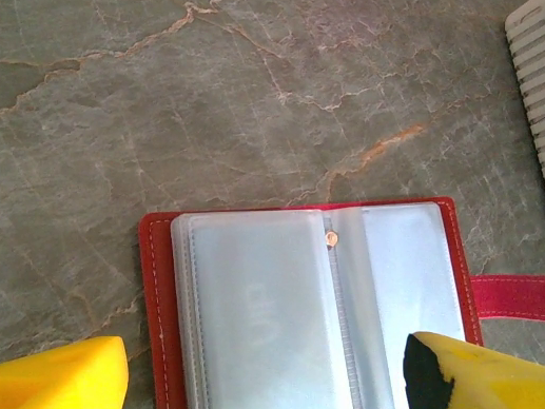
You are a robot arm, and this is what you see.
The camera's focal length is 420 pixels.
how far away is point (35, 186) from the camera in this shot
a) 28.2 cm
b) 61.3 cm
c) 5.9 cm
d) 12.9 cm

d) 12.9 cm

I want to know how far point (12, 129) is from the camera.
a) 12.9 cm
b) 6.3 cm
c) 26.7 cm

a) 12.9 cm

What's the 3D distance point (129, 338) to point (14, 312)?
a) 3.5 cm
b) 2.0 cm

a) 3.5 cm

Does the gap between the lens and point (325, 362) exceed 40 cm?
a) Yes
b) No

b) No

